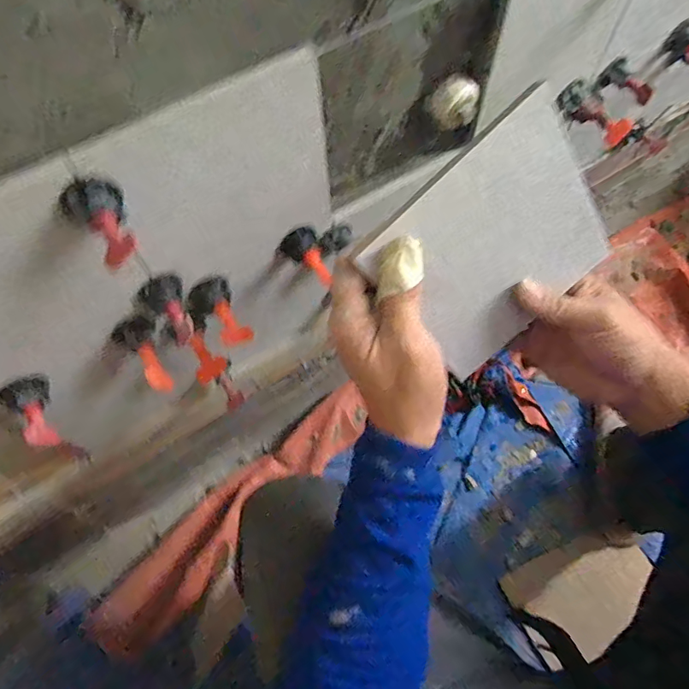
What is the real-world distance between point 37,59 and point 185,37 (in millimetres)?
70

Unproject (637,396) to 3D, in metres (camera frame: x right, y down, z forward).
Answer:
(0.217, 0.038, 0.353)

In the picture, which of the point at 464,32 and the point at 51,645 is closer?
the point at 464,32

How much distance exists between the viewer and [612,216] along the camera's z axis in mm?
1040

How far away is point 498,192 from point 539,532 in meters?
0.709

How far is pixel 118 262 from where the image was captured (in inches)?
9.96

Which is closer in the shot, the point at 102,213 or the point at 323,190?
the point at 102,213

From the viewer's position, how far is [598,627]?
757 millimetres

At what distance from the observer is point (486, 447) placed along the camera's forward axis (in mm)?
861

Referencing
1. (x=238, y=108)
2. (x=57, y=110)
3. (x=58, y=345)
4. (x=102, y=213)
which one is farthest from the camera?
(x=58, y=345)

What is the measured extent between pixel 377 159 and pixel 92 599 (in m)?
0.745

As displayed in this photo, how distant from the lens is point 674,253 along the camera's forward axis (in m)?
1.008

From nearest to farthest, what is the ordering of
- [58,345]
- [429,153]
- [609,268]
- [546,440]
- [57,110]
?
[57,110] → [58,345] → [429,153] → [546,440] → [609,268]

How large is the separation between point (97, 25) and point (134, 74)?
0.085 feet

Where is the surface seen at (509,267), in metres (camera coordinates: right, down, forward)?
(0.116, -0.054, 0.335)

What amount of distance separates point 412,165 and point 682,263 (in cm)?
84.9

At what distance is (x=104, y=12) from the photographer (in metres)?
0.216

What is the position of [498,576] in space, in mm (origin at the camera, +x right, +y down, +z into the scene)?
(251, 378, 775)

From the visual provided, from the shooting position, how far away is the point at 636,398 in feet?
1.163

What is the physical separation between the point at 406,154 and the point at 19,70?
0.964 ft

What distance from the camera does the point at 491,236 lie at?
319mm

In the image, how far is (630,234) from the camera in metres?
1.059

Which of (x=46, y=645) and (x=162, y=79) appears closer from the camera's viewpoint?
(x=162, y=79)
